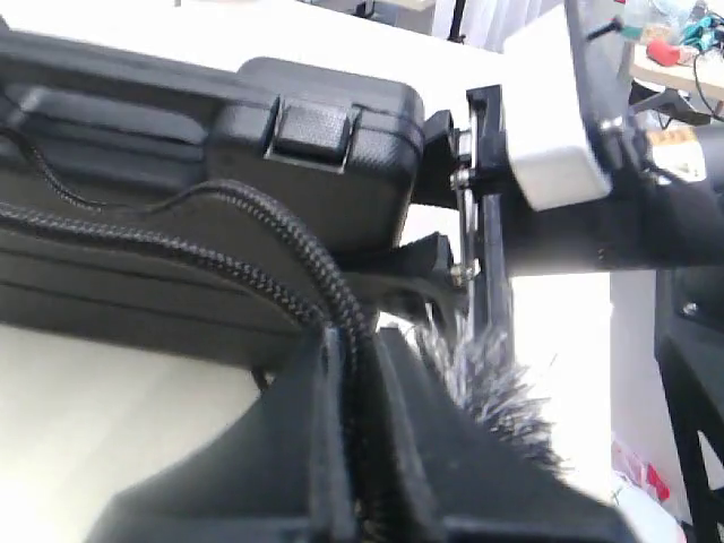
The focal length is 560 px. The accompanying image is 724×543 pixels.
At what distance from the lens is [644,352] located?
437 mm

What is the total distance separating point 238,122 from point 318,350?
12.7 cm

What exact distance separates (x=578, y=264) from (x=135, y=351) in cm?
28.4

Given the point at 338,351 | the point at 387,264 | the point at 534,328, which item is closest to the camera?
the point at 338,351

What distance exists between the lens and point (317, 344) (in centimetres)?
10.3

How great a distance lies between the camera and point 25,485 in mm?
298

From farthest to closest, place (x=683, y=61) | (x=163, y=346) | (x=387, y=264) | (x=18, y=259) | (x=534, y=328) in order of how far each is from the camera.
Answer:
1. (x=683, y=61)
2. (x=534, y=328)
3. (x=163, y=346)
4. (x=18, y=259)
5. (x=387, y=264)

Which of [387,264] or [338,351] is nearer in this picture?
[338,351]

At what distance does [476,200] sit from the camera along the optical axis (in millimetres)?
227

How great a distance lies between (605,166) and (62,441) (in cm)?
31.5

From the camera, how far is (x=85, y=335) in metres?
0.354

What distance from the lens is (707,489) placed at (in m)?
0.398

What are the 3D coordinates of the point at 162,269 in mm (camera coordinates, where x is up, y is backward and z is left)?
(-12, -277, 98)

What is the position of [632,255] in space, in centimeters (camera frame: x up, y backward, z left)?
(-0.3, -21.8, -10.6)

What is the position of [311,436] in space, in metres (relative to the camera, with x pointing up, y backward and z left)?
(-0.024, -0.072, 0.006)

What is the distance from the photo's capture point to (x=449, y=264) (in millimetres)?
218

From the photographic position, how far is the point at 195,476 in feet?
0.202

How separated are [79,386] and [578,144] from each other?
1.061 feet

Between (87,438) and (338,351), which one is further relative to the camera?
(87,438)

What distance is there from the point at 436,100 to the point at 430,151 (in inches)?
19.61

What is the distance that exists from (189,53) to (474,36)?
725 mm

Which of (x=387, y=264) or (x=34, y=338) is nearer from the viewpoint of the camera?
(x=387, y=264)

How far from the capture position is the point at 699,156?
207 mm
